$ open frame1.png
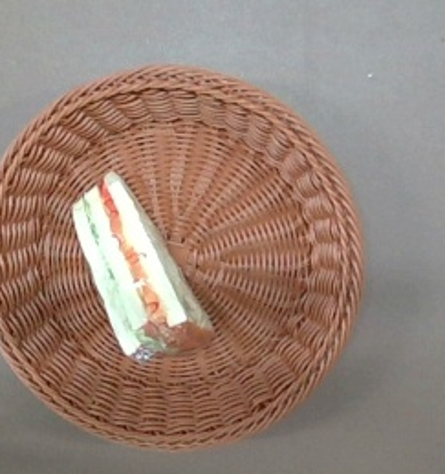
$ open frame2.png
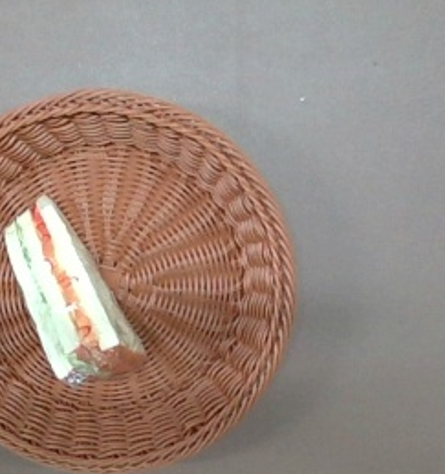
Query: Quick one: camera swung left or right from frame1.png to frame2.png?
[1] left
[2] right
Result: 2
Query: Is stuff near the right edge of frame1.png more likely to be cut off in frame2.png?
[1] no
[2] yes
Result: 1
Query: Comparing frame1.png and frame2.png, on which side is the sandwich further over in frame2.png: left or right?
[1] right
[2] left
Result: 2
